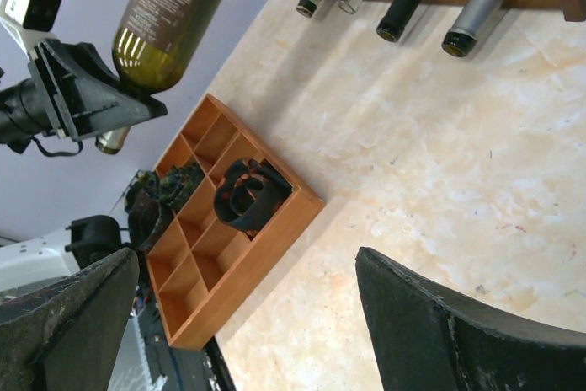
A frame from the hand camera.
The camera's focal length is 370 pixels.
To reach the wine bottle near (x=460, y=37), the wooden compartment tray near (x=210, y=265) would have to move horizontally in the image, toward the right.
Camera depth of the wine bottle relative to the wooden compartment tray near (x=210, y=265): closer.
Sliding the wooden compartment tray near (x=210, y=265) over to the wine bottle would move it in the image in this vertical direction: up.
